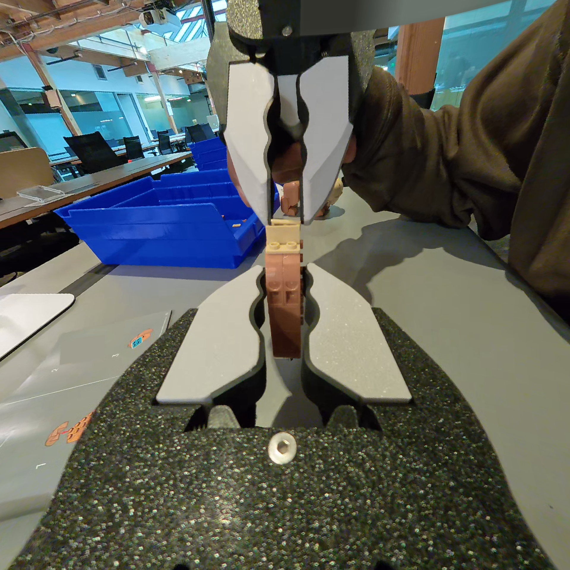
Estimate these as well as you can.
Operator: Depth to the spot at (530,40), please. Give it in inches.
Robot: 8.4 in.
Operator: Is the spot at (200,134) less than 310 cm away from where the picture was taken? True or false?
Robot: False.
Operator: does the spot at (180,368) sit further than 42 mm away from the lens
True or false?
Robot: True.
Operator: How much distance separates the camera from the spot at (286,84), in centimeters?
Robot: 15.4 cm.
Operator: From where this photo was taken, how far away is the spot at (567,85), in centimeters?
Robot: 17.3 cm.
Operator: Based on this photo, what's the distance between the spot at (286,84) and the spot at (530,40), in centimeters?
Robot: 24.1 cm.
